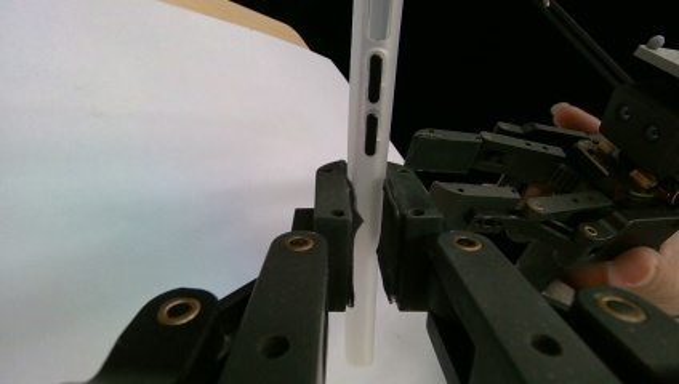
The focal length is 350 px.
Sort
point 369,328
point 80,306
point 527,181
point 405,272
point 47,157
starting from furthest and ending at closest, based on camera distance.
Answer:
point 527,181, point 47,157, point 80,306, point 369,328, point 405,272

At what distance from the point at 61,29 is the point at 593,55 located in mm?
1017

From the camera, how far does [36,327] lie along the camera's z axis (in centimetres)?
13.8

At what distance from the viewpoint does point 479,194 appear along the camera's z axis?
0.502 feet

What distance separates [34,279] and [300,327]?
0.155 m

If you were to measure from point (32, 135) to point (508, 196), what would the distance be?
24.0 cm

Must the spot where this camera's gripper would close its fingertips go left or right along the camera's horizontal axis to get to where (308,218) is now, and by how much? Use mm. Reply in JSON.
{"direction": "left", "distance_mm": 19}

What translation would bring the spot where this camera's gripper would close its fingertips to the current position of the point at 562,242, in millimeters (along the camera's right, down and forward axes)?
(91, 16, 42)

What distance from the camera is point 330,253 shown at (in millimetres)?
83

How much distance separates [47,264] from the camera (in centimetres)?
15.2

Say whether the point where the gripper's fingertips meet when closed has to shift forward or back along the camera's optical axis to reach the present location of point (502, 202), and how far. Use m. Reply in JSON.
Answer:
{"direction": "forward", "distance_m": 0.044}

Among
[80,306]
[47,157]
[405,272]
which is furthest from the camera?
[47,157]

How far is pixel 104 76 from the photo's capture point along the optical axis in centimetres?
23.4

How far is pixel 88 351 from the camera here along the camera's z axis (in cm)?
14.5

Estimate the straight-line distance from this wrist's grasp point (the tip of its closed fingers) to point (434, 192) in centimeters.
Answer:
6.0

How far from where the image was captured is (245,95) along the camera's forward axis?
0.342m

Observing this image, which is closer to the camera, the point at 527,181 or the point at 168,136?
the point at 527,181

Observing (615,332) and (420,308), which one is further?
(420,308)

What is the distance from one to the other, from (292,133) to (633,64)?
0.931 meters

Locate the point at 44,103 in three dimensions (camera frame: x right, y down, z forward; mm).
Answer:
(-165, -50, 193)

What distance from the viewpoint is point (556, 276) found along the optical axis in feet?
0.722

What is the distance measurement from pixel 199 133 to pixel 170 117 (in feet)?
0.075

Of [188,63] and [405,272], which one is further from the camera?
[188,63]

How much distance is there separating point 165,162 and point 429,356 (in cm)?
27.0

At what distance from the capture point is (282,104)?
0.382 meters

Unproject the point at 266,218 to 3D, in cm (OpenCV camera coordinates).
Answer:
(-5.3, 2.1, 26.4)

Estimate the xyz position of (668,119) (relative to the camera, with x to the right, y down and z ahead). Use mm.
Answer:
(150, -33, 156)
